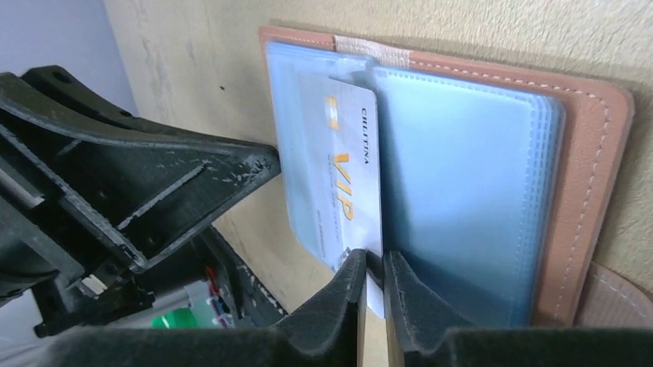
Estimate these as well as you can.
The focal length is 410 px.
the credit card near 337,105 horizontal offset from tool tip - Left by 1.3 cm.
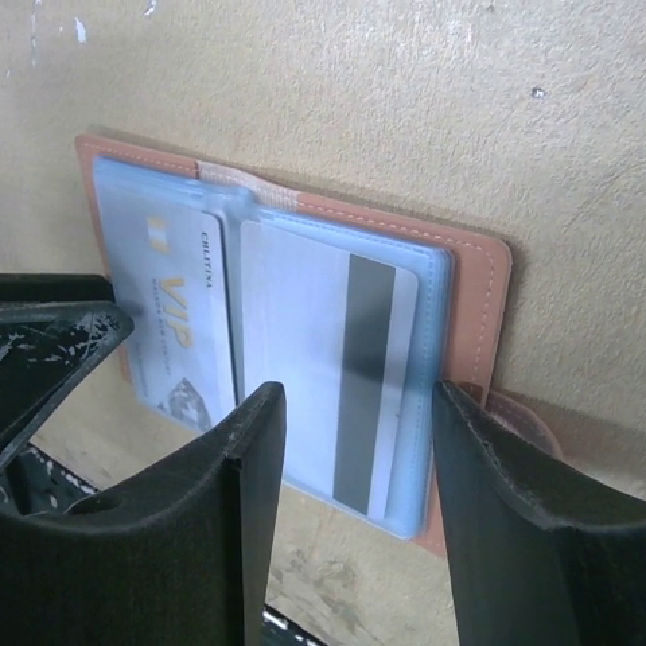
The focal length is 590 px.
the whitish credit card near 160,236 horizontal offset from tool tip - Left by 6.2 cm.
